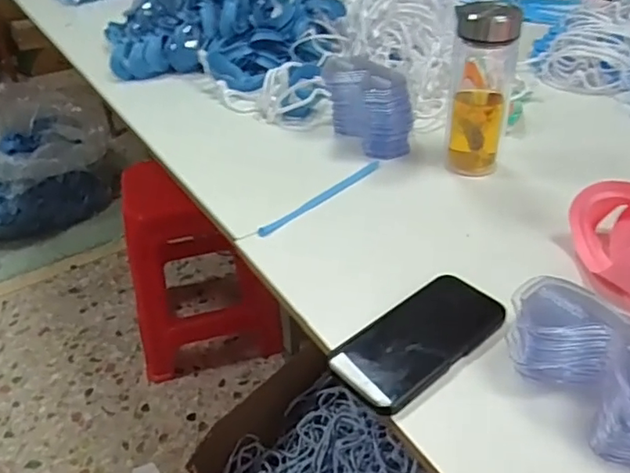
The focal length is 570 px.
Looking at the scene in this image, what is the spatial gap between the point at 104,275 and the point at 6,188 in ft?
1.458

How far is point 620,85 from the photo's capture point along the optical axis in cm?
95.2

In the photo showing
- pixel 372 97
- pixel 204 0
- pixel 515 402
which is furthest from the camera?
pixel 204 0

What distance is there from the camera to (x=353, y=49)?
108.0cm

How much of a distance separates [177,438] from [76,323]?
1.835ft

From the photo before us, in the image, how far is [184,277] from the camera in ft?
6.279

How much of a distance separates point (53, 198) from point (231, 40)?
125.4 centimetres

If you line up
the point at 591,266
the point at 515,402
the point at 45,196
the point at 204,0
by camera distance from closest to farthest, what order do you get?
1. the point at 515,402
2. the point at 591,266
3. the point at 204,0
4. the point at 45,196

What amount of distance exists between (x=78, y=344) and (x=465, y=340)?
4.645 feet

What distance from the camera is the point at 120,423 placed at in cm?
142.6

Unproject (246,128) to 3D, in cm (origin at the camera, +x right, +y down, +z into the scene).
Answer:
(-10.9, -17.1, 91.6)

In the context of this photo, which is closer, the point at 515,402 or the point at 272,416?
the point at 515,402

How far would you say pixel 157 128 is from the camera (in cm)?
92.2

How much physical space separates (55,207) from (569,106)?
1774 millimetres

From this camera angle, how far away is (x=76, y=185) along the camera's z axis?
213.3 centimetres

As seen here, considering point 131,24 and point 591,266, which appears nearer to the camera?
point 591,266

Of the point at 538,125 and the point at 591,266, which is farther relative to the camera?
the point at 538,125

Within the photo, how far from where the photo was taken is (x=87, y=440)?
139.5 centimetres

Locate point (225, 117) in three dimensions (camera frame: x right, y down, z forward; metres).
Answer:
(-0.148, -0.198, 0.955)

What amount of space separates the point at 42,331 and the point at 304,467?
1.009 m

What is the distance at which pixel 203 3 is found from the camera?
113.1 centimetres

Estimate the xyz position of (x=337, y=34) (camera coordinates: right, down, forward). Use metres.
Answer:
(0.046, -0.399, 1.131)

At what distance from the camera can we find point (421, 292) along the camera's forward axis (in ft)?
1.816
